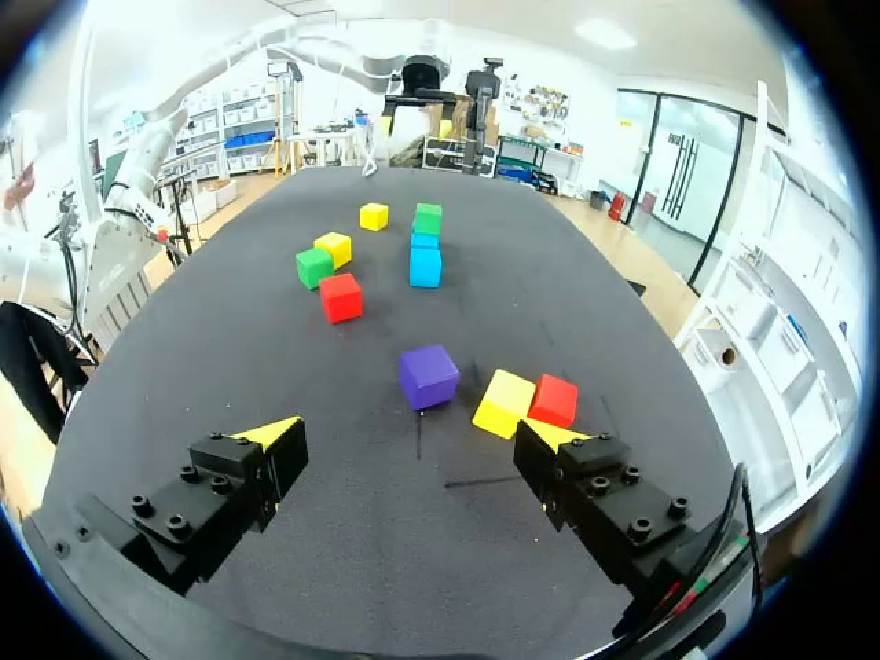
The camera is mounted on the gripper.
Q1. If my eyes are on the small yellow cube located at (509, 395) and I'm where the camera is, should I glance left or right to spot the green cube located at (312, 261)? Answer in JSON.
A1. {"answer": "left"}

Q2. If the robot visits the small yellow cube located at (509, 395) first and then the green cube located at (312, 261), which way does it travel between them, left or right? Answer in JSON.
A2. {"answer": "left"}

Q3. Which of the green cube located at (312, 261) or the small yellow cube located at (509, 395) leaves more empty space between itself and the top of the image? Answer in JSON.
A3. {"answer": "the small yellow cube"}

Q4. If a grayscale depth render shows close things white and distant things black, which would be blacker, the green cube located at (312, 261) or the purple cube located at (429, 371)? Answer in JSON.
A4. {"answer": "the green cube"}

